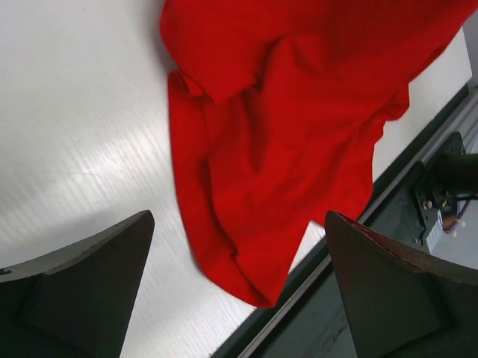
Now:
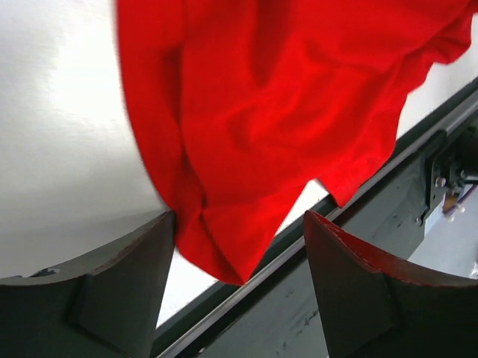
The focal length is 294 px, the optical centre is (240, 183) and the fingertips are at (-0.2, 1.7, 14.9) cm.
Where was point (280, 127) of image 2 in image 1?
[276, 193]
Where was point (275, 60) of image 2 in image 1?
[263, 156]
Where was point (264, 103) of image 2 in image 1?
[262, 180]
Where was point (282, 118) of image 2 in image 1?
[277, 187]
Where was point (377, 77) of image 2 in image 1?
[340, 145]
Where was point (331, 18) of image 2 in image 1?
[295, 122]
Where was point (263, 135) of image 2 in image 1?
[266, 200]
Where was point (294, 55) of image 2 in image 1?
[276, 148]
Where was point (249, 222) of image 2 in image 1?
[269, 261]
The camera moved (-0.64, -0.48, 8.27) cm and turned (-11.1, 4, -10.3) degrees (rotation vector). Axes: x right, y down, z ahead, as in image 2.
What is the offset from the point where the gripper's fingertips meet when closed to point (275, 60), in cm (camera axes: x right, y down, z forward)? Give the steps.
In image 1: (263, 156)
Lens distortion: small
Without the rotation = (263, 156) rotated by (11.1, -4, 10.3) degrees = (253, 100)
Parallax in y = 100 − 60 = 40 px
Pixels from centre = 100 − 183 = -83 px
Depth = (focal length × move down − pixels from centre × move ahead) / parallax = (294 × (-0.48) − (-83) × 8.27) / 40 = (-141.12 − (-686.41)) / 40 = 545.29 / 40 = 13.6 cm
Right of the camera = (x − centre x) × depth / focal length = (275 − 240) × 13.6 / 294 = 1.6 cm
Down from the camera = (y − centre y) × depth / focal length = (60 − 183) × 13.6 / 294 = -5.7 cm
Offset = (right, down, depth) − fingertips = (1.6, -5.7, 13.6) − (-0.2, 1.7, 14.9) = (1.8, -7.4, -1.3) cm
Between the fingers? no
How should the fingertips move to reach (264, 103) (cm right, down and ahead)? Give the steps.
In image 1: (262, 180)
Lens distortion: small
Without the rotation = (262, 180) rotated by (11.1, -4, 10.3) degrees = (247, 125)
Parallax in y = 125 − 103 = 22 px
Pixels from centre = 125 − 183 = -58 px
Depth = (focal length × move down − pixels from centre × move ahead) / parallax = (294 × (-0.48) − (-58) × 8.27) / 22 = (-141.12 − (-479.66)) / 22 = 338.54 / 22 = 15.4 cm
Right of the camera = (x − centre x) × depth / focal length = (264 − 240) × 15.4 / 294 = 1.3 cm
Down from the camera = (y − centre y) × depth / focal length = (103 − 183) × 15.4 / 294 = -4.2 cm
Offset = (right, down, depth) − fingertips = (1.3, -4.2, 15.4) − (-0.2, 1.7, 14.9) = (1.5, -5.9, 0.5) cm
Between the fingers? no
